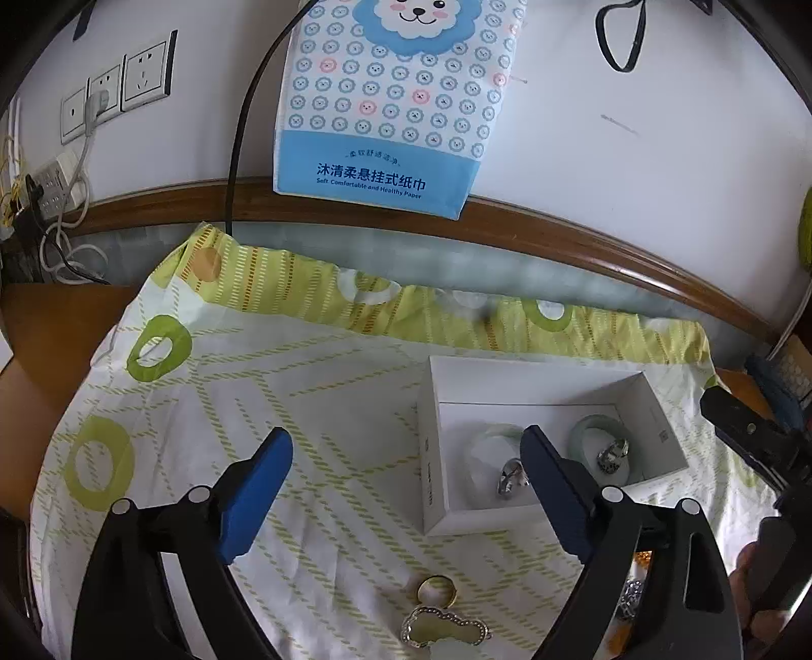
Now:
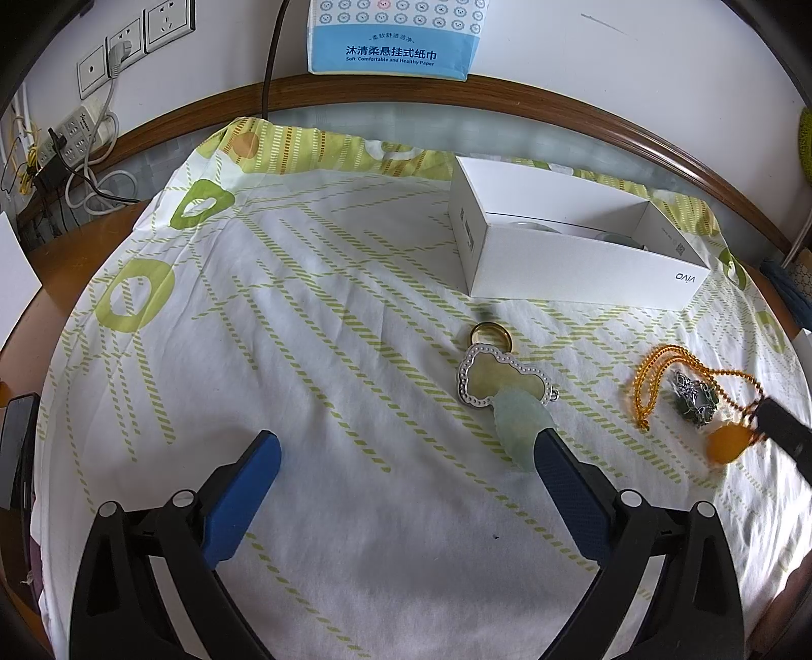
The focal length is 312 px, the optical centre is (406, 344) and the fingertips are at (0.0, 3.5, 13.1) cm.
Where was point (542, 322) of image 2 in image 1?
[494, 559]
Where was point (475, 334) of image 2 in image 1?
[423, 585]
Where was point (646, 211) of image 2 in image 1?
[635, 386]
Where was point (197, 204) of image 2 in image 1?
[153, 346]
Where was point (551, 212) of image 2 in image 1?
[528, 398]
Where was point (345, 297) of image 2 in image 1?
[300, 535]
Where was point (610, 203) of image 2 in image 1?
[594, 383]
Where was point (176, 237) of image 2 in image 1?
[132, 391]
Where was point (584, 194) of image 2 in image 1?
[565, 379]
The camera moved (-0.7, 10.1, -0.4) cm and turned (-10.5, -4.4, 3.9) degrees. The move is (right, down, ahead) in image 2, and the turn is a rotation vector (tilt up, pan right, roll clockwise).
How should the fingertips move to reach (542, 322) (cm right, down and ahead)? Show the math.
In image 1: (494, 559)
Lens distortion: too large to triangulate
Depth: about 15.7 cm
Right of the camera: about 7.3 cm
Down from the camera: about -1.2 cm
From the fingertips = (right, down, depth) - fingertips = (7.3, -1.2, 15.7) - (0.0, 3.5, 13.1) = (7.3, -4.7, 2.6) cm
Between the fingers? no
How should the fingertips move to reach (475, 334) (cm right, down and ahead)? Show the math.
In image 1: (423, 585)
Lens distortion: too large to triangulate
Depth: about 14.7 cm
Right of the camera = (x - centre x) * depth / focal length = (475 - 406) * 14.7 / 312 = 3.3 cm
Down from the camera = (y - centre y) * depth / focal length = (334 - 344) * 14.7 / 312 = -0.5 cm
From the fingertips = (right, down, depth) - fingertips = (3.3, -0.5, 14.7) - (0.0, 3.5, 13.1) = (3.3, -4.0, 1.6) cm
Between the fingers? no
